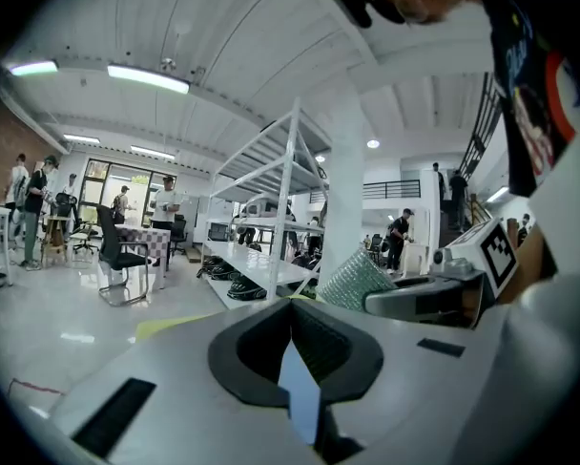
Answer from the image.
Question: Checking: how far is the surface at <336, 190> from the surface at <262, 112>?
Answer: 213 centimetres

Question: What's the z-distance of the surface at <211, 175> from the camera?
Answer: 491 centimetres

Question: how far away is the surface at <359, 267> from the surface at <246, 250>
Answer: 202 centimetres

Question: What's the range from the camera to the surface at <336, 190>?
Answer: 114 centimetres

